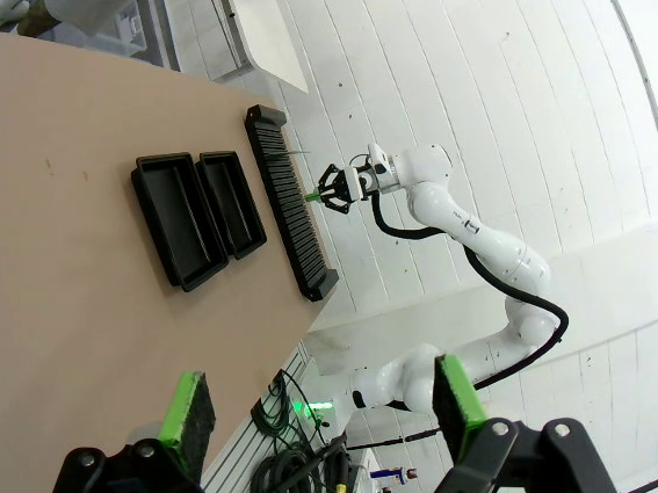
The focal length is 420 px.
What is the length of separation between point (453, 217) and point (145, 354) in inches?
27.16

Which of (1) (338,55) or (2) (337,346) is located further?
(2) (337,346)

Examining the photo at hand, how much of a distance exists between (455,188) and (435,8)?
961 mm

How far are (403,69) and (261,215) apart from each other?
58.22 inches

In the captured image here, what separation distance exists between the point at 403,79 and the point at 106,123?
70.55 inches

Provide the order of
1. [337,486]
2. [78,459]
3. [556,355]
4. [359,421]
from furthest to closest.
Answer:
[359,421]
[556,355]
[337,486]
[78,459]

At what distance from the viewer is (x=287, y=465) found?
35.63 inches

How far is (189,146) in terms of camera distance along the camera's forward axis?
0.689 metres

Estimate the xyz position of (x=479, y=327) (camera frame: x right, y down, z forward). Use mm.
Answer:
(773, 418, 2037)

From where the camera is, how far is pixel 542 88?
1.842 meters

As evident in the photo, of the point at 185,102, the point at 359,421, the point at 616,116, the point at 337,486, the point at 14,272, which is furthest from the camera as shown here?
the point at 359,421

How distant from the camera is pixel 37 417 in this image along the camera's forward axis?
0.296 metres

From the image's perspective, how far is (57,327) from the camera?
35.3cm

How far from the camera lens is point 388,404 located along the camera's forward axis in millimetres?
1100

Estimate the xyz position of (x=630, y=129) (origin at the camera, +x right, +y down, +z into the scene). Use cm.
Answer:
(158.4, -61.3, 174.5)

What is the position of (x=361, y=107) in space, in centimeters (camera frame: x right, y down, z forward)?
(16.6, -71.5, 207.5)

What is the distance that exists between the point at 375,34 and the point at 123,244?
1938 mm

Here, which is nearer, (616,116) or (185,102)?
(185,102)

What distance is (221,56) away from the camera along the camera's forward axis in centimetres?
217.0

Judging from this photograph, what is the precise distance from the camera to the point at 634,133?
5.718 feet

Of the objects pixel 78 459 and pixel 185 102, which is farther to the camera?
pixel 185 102

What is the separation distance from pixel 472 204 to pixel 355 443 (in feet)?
5.084

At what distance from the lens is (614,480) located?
204.1 cm
